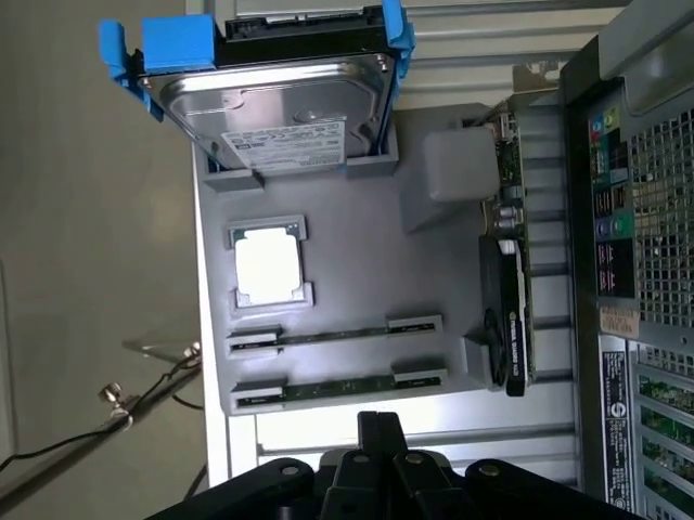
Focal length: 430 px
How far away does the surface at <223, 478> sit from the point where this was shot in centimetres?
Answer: 30.9
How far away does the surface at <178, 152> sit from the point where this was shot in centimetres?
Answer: 118.9
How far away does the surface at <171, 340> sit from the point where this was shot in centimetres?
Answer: 117.1
